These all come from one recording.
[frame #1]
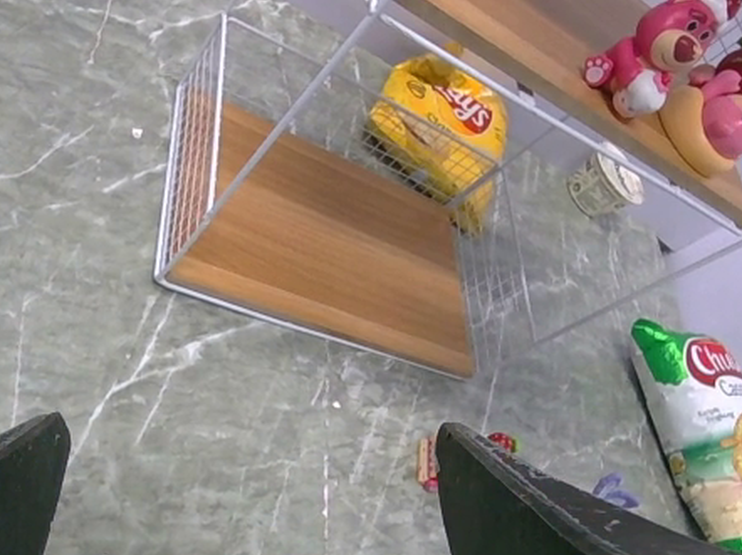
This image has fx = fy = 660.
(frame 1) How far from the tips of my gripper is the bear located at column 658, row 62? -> Distance is 310 millimetres.
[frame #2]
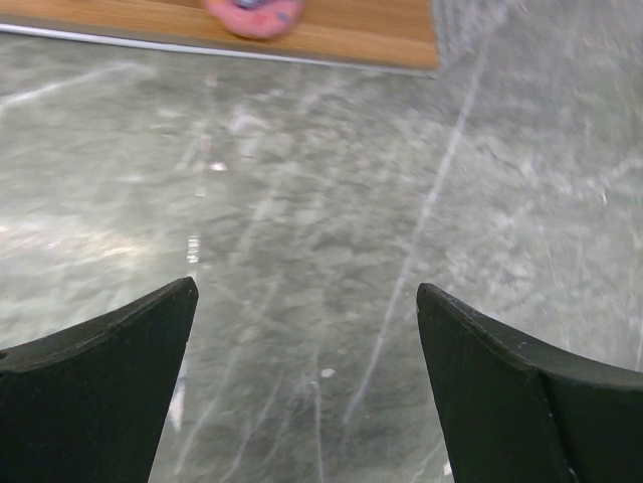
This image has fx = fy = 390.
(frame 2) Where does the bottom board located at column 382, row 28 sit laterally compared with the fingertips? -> It's 47 millimetres to the right.
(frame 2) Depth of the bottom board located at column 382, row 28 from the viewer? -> 279 millimetres or so.
